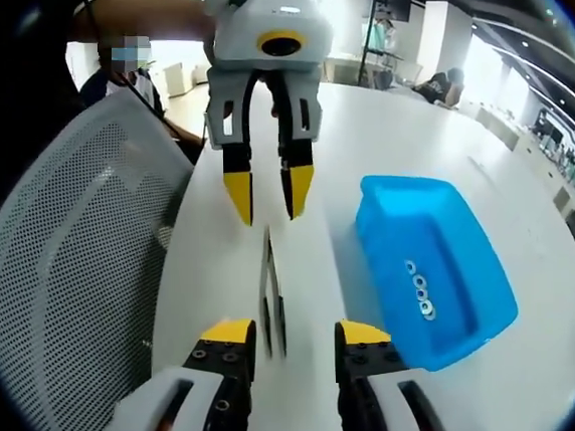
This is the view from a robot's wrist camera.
The camera's distance to pixel column 414, row 70 comes out to 2286 mm.
From pixel column 156, row 76 to the tweezers seen at column 272, row 293 it is 3602 mm.
Measured point to point, pixel column 414, row 70 and pixel column 457, row 231 are 3583 mm apart.
Seen from the camera, the tweezers seen at column 272, row 293 lie at a depth of 162 mm.
Relative to the camera, pixel column 457, row 231 sits at a depth of 172 mm.
